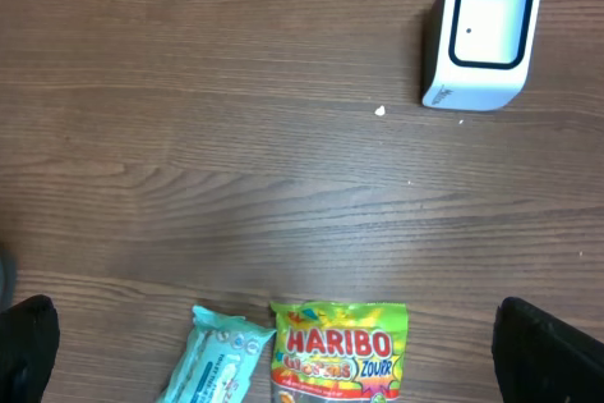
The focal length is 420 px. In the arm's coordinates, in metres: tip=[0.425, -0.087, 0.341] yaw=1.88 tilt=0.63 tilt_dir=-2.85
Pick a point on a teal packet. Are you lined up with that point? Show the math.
Teal packet: pixel (210, 379)
Where the gripper would land if lowered straight down: (264, 264)
Offset right in the picture ≈ -0.051 m
Offset up in the picture ≈ -0.106 m
Picture right, in the arm's axes = (cos(yaw), sin(yaw)) = (cos(1.88), sin(1.88)) = (-0.304, 0.953)
Picture up, in the arm's axes = (-sin(yaw), cos(yaw)) = (-0.953, -0.304)
Move = offset right × picture right + offset up × picture up = -0.051 × (-0.304, 0.953) + (-0.106) × (-0.953, -0.304) = (0.117, -0.016) m
New position = tip + move = (0.425, -0.087) + (0.117, -0.016) = (0.542, -0.103) m
Length of the move = √(0.117² + (-0.016)²) = 0.118 m
Lined up (within 0.02 m)? 0.118 ≥ 0.02, so no
